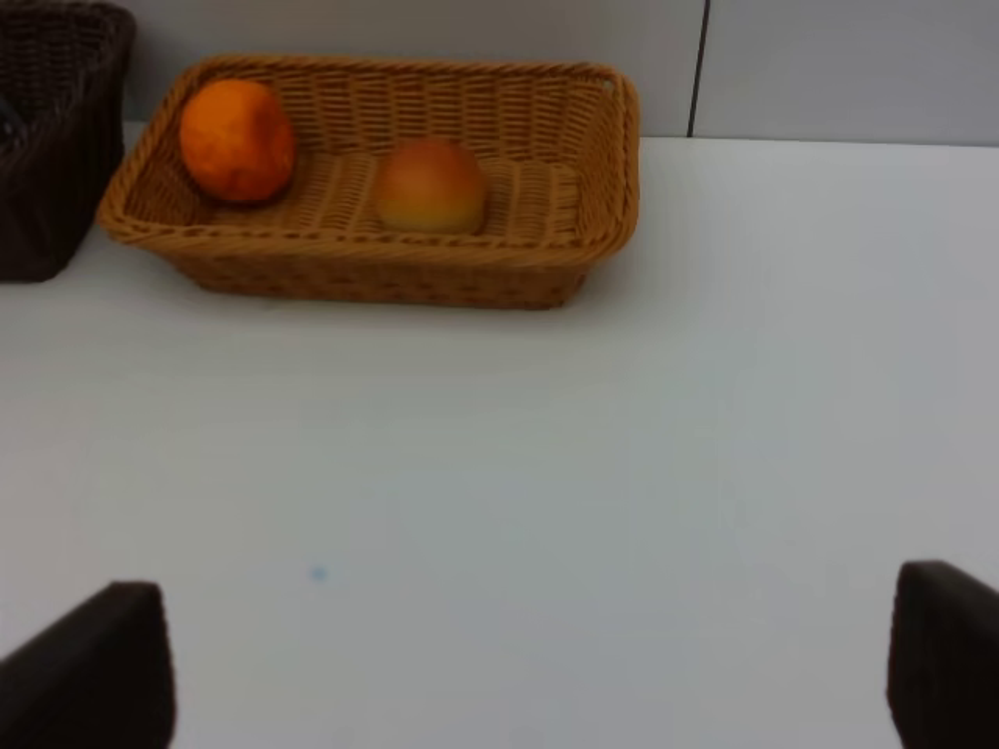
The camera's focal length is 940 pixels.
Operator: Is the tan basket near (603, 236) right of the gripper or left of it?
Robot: right
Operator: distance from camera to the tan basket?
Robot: about 48.7 cm
